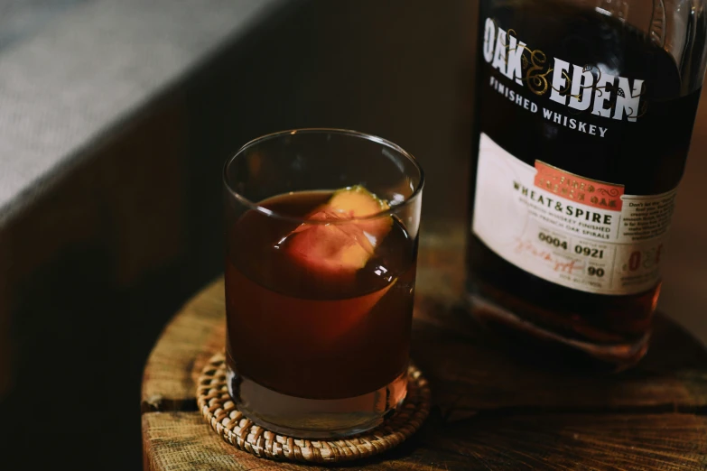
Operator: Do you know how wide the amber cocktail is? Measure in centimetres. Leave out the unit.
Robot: 7.6
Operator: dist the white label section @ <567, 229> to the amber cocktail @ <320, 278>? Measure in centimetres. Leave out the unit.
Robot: 12.8
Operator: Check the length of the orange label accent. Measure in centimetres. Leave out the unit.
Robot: 4.0
